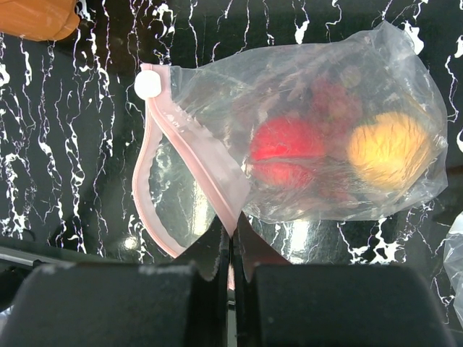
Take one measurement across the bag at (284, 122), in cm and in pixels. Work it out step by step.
True size ≈ 22.6 cm
Edges: (271, 47), (301, 218)
Size in the image = √((301 − 271)² + (218 − 47)²) = 174 px
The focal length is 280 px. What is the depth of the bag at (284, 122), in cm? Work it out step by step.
Distance from the camera = focal length × true size / size in the image = 280 × 22.6 / 174 = 36.4 cm
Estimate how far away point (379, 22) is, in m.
0.327
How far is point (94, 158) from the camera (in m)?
0.450
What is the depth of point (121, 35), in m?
0.406
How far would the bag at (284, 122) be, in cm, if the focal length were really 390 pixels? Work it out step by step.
Distance from the camera = focal length × true size / size in the image = 390 × 22.6 / 174 = 50.7 cm
